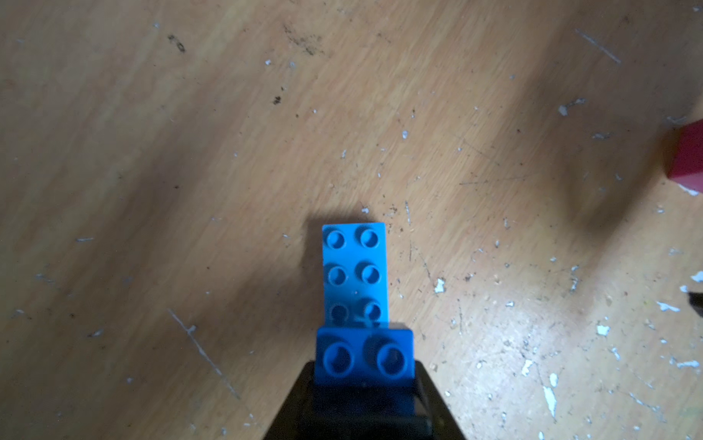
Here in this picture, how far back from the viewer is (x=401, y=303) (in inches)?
5.53

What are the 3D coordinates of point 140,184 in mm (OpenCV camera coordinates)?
(-119, -19, 149)

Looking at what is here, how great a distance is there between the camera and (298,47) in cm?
15.3

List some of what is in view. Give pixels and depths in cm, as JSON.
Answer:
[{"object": "wooden table", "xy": [140, 152], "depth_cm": 15.0}, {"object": "dark blue brick", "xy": [364, 358], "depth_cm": 8.0}, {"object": "light blue long brick", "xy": [356, 268], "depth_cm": 11.1}]

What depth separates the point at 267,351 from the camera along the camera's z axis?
0.140 m

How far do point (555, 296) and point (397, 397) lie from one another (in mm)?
119

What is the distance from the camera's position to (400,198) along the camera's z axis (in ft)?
0.474

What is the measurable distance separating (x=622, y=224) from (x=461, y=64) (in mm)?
124

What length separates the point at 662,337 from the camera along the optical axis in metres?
0.135

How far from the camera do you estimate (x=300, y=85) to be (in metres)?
0.151

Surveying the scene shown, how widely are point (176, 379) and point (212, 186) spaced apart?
0.329ft

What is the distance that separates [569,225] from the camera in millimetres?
141

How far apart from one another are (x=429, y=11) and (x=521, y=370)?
19.7 centimetres

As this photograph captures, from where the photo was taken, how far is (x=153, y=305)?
14.4cm

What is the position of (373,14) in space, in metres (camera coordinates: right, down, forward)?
(0.013, -0.112, 0.153)
